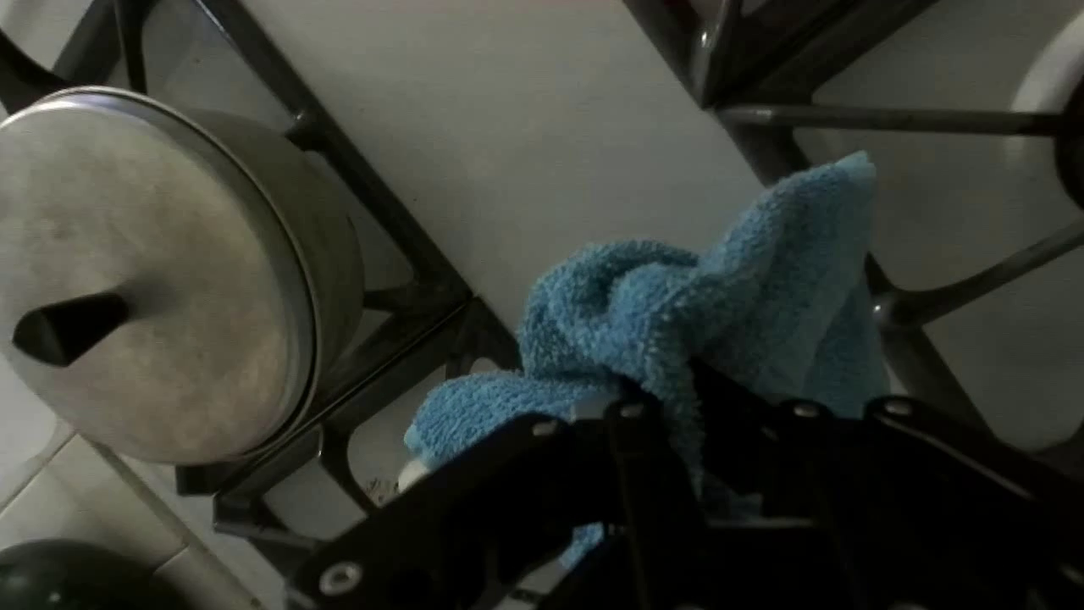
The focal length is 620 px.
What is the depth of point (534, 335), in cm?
15.6
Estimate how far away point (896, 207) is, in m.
0.26
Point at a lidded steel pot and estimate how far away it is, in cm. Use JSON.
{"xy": [162, 255], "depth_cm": 23.8}
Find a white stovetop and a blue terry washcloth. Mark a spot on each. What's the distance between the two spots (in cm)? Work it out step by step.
White stovetop: at (542, 127), depth: about 28.7 cm
Blue terry washcloth: at (627, 314), depth: about 13.9 cm
Gap across the image: about 8.7 cm
Depth gap = 28.7 - 13.9 = 14.8 cm
Total distance = sqrt(gap across the image^2 + depth gap^2) = sqrt(8.7^2 + 14.8^2) = 17.2 cm
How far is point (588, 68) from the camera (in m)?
0.27
